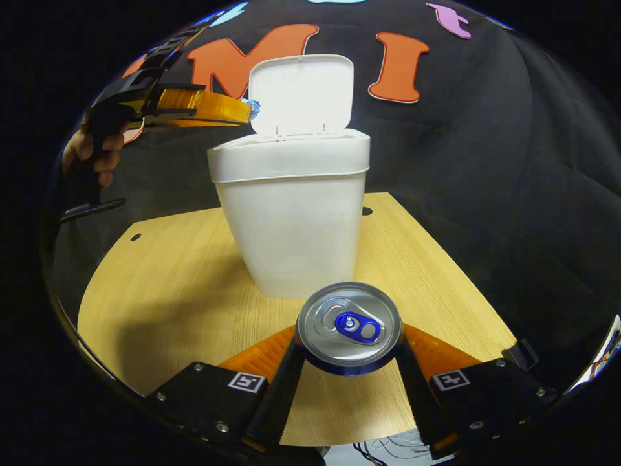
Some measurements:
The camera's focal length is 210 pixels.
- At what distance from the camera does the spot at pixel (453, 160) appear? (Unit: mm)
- 511 mm
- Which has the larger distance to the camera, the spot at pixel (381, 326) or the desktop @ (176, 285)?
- the desktop @ (176, 285)
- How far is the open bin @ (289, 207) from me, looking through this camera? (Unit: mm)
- 220 mm
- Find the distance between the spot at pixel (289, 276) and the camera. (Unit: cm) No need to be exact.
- 29 cm
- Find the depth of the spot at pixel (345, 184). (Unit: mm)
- 206 mm
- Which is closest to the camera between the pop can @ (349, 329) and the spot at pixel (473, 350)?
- the pop can @ (349, 329)
